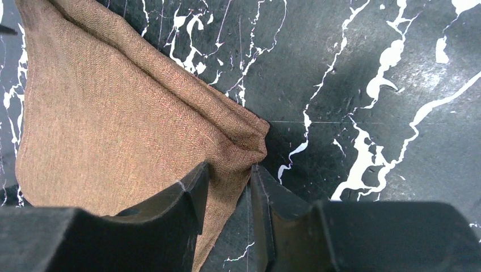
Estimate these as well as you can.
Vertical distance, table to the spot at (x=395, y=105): 0.000 m
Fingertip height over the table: 0.020 m
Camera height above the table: 0.144 m
